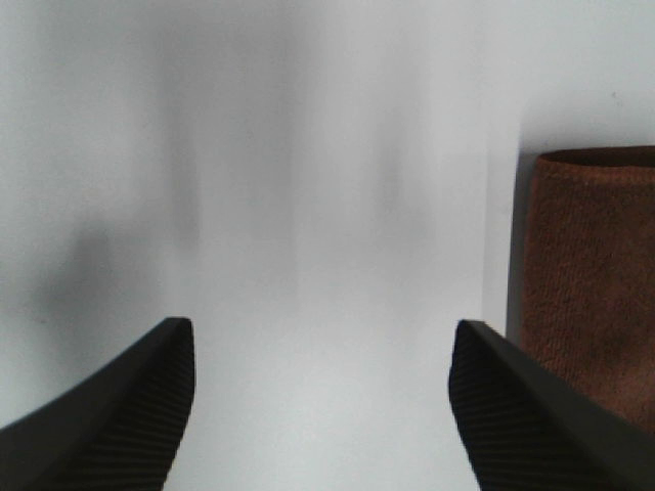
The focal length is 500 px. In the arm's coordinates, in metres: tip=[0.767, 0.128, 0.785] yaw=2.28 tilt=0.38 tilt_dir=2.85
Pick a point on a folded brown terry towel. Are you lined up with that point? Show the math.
Folded brown terry towel: at (587, 276)
Going straight down, the gripper lands at: (270, 289)
Error right in the image ≈ 0.124 m
Error up in the image ≈ 0.000 m
Image right, in the arm's axes = (cos(yaw), sin(yaw)) = (cos(2.28), sin(2.28)) = (-0.651, 0.759)
Image up, in the arm's axes = (-sin(yaw), cos(yaw)) = (-0.759, -0.651)
Move = error right × image right + error up × image up = 0.124 × (-0.651, 0.759) + 0.000 × (-0.759, -0.651) = (-0.081, 0.094) m
Target = tip + move = (0.767, 0.128) + (-0.081, 0.094) = (0.686, 0.222) m
Distance to move = √((-0.081)² + 0.094²) = 0.124 m
Lined up (within 0.02 m)? 0.124 ≥ 0.02, so no
